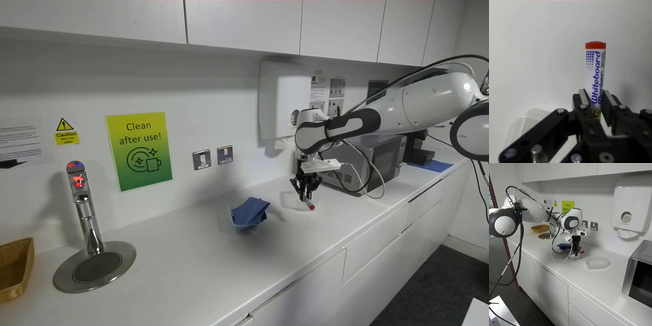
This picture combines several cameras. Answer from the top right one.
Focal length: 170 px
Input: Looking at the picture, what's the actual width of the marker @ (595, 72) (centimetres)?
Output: 1.8 cm
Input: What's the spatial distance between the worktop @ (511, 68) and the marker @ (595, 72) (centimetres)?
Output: 16.2 cm
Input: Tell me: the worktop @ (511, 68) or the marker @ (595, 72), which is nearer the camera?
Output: The marker
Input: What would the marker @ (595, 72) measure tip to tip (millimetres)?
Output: 65 mm
